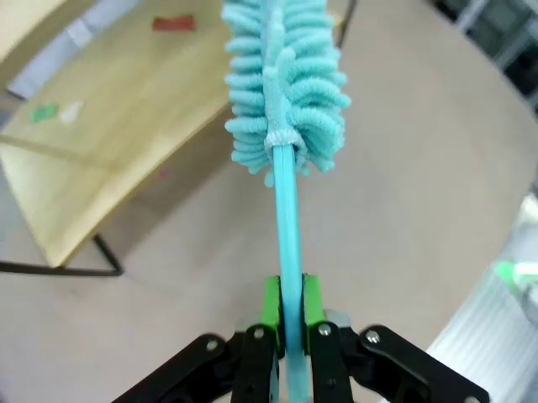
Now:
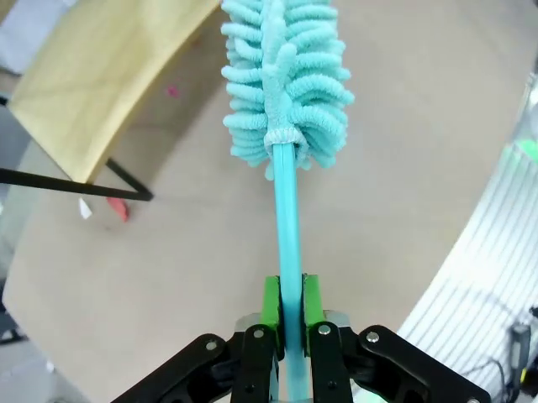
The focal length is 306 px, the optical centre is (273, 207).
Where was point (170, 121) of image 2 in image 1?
[155, 199]
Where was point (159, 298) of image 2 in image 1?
[113, 369]
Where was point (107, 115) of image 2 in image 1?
[90, 202]
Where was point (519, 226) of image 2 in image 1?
[482, 345]
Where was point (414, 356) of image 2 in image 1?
on the gripper
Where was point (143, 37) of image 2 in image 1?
[142, 123]
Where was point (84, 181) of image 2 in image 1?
[57, 263]
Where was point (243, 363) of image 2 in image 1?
on the gripper
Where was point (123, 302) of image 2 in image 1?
[78, 362]
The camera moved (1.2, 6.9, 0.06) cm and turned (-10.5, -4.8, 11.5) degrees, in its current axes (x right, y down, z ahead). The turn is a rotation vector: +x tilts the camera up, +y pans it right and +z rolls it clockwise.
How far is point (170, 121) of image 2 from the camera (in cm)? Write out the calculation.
Same point in image 1: (155, 199)
Lens distortion: too large to triangulate
Depth by eye ≈ 41.7 cm
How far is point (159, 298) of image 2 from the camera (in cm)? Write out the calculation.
Same point in image 1: (113, 369)
Lens distortion: too large to triangulate
Depth by eye ≈ 40.9 cm
